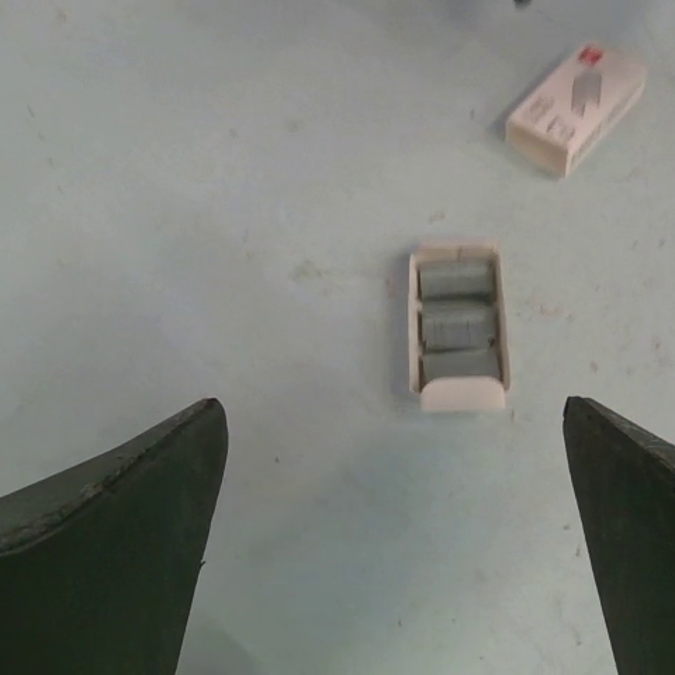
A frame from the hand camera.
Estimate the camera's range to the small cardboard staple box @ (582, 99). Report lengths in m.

It's roughly 0.239 meters from the lens.

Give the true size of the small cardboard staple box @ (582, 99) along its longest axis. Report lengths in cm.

around 5.8 centimeters

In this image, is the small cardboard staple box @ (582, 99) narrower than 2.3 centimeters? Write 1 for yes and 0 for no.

0

